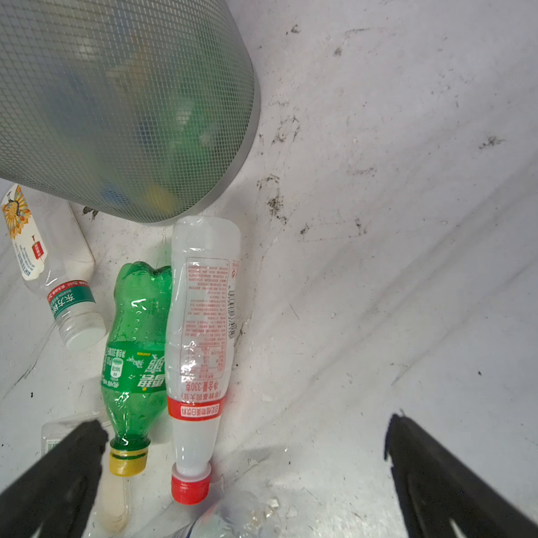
Input: If you faced the camera, which of your ears, right or left, would be nearer to the green bottle near (x=137, y=345)?
Output: Right
Input: After exchanging the two side halves of this picture, would the left half contain the green bottle near (x=137, y=345)?
Output: No
Input: If the right half of the photo were blacked out, could you still see the part of the bin near (x=104, y=93)?
Output: Yes
Input: Which way, right or left, should the robot turn its wrist to bring the bin near (x=104, y=93) to the middle of the picture?
Output: Left
